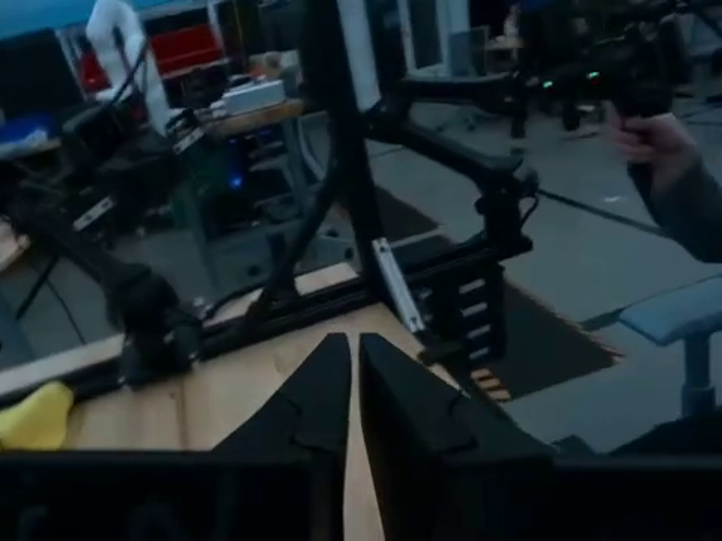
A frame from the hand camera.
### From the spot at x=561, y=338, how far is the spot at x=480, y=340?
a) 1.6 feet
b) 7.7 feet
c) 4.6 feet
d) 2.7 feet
c

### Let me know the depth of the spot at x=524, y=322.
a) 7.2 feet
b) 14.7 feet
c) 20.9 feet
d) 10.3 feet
a

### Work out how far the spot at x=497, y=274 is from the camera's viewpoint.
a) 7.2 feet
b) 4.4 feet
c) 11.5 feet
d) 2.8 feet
d

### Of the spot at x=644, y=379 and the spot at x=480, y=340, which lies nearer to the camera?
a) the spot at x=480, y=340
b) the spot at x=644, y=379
a

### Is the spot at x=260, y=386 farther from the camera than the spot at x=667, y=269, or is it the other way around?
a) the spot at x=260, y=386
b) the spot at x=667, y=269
b

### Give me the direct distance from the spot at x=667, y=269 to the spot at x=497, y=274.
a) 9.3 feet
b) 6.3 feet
b

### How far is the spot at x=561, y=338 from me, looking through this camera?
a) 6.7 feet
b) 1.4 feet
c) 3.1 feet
a

